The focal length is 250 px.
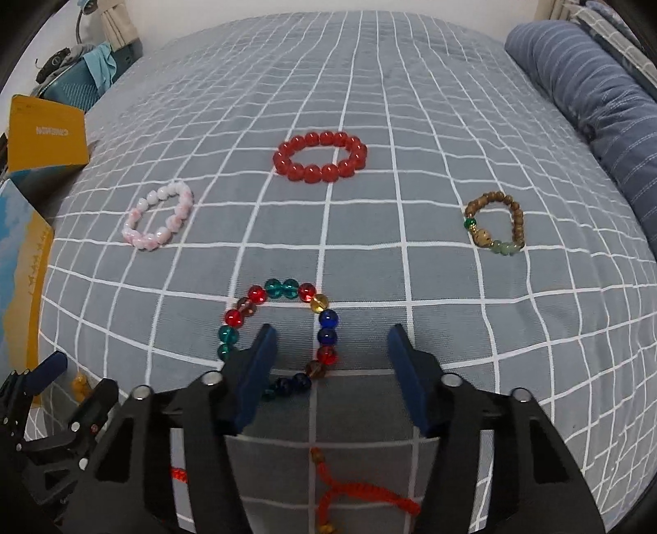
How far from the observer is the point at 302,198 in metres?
0.172

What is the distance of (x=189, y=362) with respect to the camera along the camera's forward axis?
11.4 cm

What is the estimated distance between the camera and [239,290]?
0.135 meters

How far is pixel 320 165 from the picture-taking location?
192 millimetres

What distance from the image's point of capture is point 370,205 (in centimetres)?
16.7

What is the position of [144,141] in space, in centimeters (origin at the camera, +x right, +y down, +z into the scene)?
(-26.3, -17.5, 24.1)

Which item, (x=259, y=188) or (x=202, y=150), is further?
(x=202, y=150)

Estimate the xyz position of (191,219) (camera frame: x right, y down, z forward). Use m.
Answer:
(-0.106, -0.036, 0.163)

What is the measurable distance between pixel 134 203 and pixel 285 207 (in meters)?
0.159

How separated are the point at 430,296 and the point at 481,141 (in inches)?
8.33

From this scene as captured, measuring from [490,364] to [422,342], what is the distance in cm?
4.3

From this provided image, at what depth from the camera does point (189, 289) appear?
0.440 feet

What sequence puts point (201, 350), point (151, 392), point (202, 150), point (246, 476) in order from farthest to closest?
point (202, 150), point (201, 350), point (246, 476), point (151, 392)

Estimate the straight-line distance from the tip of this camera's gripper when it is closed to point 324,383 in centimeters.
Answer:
2.6

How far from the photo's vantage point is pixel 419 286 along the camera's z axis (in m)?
0.136

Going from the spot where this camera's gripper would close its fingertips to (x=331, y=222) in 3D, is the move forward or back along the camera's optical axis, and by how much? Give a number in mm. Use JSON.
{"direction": "forward", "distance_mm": 31}

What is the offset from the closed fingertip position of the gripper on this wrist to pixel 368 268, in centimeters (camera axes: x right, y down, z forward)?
(1.8, -3.6, 1.4)

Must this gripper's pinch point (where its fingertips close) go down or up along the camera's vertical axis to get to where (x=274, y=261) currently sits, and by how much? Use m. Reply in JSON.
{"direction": "up", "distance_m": 0.040}

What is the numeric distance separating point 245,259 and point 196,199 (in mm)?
81

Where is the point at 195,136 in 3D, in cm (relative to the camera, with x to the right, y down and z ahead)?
(-16.0, -15.1, 22.9)

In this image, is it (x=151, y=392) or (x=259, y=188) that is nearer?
(x=151, y=392)

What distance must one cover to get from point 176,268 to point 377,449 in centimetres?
15.7

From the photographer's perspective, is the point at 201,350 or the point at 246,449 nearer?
the point at 246,449

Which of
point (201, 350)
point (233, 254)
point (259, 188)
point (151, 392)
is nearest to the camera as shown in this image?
point (151, 392)

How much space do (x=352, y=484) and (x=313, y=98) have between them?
364mm

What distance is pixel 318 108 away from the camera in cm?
25.0

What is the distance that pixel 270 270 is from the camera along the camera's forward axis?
0.466 ft
